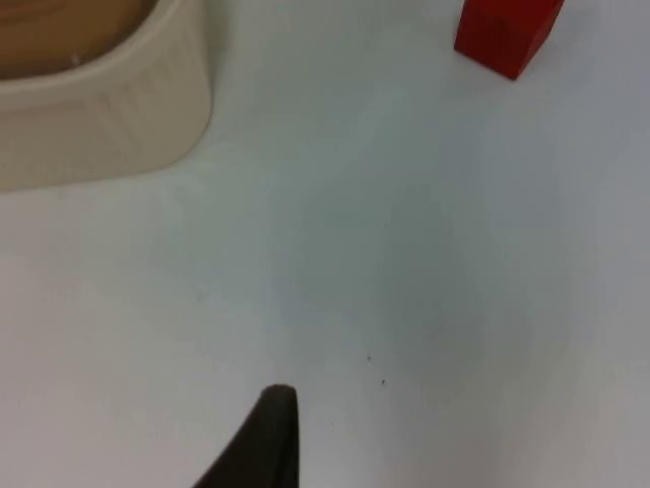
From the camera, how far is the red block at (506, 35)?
402 mm
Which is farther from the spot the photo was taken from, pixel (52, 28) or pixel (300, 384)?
Pixel (300, 384)
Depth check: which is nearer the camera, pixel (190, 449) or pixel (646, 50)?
Pixel (190, 449)
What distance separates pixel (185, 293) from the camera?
397 mm
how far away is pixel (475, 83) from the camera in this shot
437 mm
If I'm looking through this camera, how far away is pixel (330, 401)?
370 mm
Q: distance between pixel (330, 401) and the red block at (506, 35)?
258 mm
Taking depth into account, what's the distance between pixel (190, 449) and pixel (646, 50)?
407 mm
